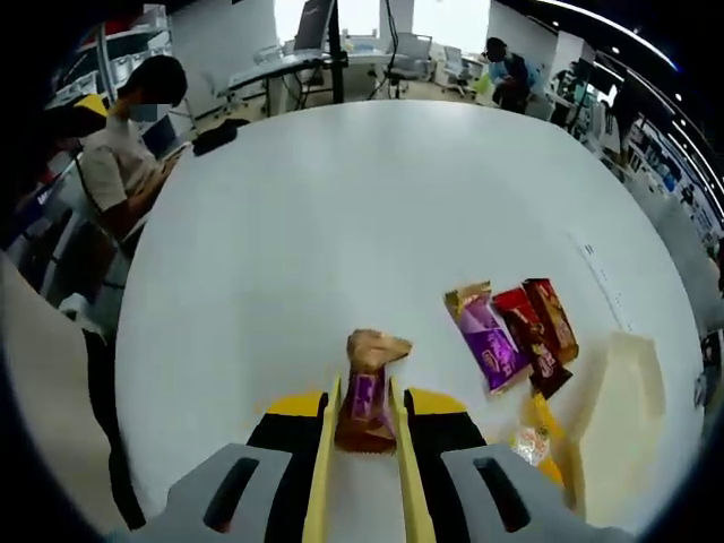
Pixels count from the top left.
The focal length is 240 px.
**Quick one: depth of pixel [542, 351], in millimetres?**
143 mm.

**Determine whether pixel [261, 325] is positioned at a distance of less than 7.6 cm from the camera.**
No.

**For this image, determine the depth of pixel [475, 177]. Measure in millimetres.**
271 mm.

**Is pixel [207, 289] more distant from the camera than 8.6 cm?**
Yes.

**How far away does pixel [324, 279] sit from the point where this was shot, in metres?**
0.191 m.

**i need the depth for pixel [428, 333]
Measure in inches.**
6.6 in.

